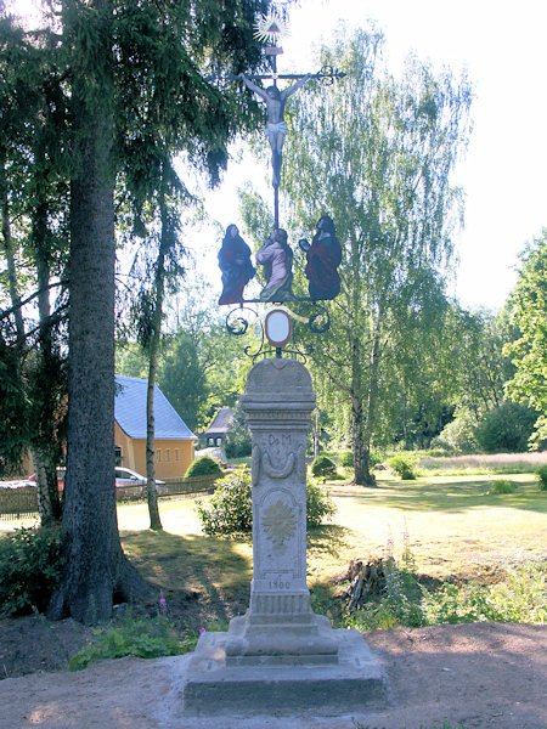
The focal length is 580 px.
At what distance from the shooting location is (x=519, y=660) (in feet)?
14.5

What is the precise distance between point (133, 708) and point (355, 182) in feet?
63.9

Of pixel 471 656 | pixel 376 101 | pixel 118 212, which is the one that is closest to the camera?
pixel 471 656

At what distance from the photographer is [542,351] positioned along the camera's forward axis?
21.3 meters

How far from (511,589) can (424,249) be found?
15902mm

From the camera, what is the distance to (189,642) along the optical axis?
5.69m

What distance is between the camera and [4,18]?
23.1 feet

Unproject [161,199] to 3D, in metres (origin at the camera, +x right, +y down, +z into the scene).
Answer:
(-1.58, -2.32, 8.19)

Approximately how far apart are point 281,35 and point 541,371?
19102 millimetres

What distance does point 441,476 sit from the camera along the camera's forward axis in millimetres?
29984

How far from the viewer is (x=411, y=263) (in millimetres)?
20781

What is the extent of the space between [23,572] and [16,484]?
1837cm

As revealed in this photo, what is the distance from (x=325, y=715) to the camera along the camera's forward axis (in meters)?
3.77

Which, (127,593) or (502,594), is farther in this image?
(127,593)

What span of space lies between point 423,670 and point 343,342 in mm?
17436

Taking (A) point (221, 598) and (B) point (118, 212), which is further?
(B) point (118, 212)

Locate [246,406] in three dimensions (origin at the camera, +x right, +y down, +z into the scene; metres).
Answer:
(-0.22, 0.34, 4.71)

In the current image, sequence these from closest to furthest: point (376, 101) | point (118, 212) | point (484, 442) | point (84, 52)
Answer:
point (84, 52)
point (118, 212)
point (376, 101)
point (484, 442)

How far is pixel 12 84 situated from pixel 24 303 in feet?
10.3

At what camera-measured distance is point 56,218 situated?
9617 mm

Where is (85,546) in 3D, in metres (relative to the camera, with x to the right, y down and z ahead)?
(-2.49, 2.41, 7.72)

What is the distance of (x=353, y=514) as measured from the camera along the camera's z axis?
15.1m

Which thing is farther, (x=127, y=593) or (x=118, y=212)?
(x=118, y=212)
